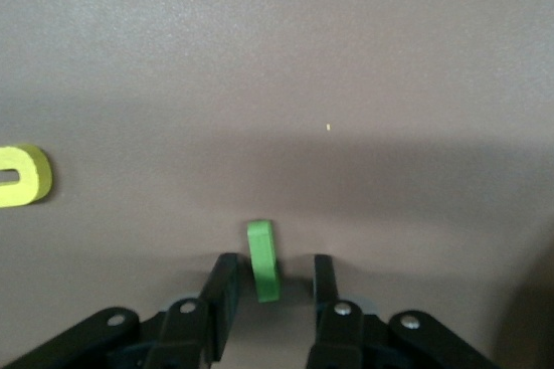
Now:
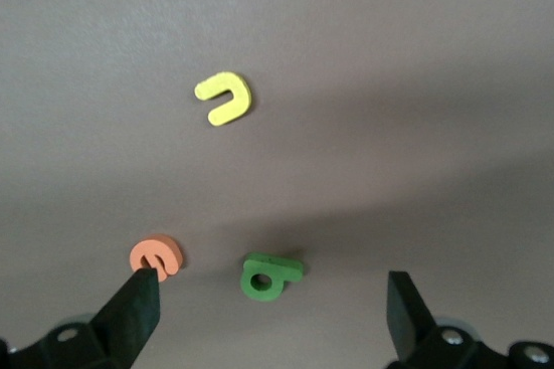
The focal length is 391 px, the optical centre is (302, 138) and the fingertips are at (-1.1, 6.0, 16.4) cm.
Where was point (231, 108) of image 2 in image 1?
[13, 192]
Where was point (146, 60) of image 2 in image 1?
out of view
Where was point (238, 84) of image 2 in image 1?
[29, 166]
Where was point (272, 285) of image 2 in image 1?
out of view
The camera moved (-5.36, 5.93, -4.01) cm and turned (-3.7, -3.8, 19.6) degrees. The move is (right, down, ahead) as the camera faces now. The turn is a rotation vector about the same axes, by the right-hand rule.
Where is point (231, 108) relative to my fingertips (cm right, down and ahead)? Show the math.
Match in image 1: (13, 192)
Lens distortion: small
With the camera's turn undone = (13, 192) rotated by (3.7, 3.8, -19.6) degrees = (83, 249)
Disparity in x = 83 - 231 = -148 px
Pixels from centre = 83 - 302 = -219 px
Depth = (focal length * move right - pixels from centre * move ahead) / disparity = (391 * (-5.36) - (-219) * (-4.01)) / (-148) = (-2095.76 - 878.19) / (-148) = -2973.95 / (-148) = 20.1 cm
Right of the camera = (x - centre x) * depth / focal length = (231 - 302) * 20.1 / 391 = -3.6 cm
Down from the camera = (y - centre y) * depth / focal length = (108 - 138) * 20.1 / 391 = -1.5 cm
Offset = (right, down, depth) - fingertips = (-3.6, -1.5, 20.1) - (-1.1, 6.0, 16.4) = (-2.5, -7.5, 3.7) cm
Would the fingertips close on that exact spot? no
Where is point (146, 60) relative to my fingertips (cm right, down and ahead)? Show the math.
Match in image 1: out of view, so can't triangulate
Depth by eye ~ 19.9 cm
Right of the camera = (x - centre x) * depth / focal length = (146 - 302) * 19.9 / 391 = -7.9 cm
Down from the camera = (y - centre y) * depth / focal length = (60 - 138) * 19.9 / 391 = -4.0 cm
Offset = (right, down, depth) - fingertips = (-7.9, -4.0, 19.9) - (-1.1, 6.0, 16.4) = (-6.8, -10.0, 3.5) cm
Would the fingertips close on that exact spot? no
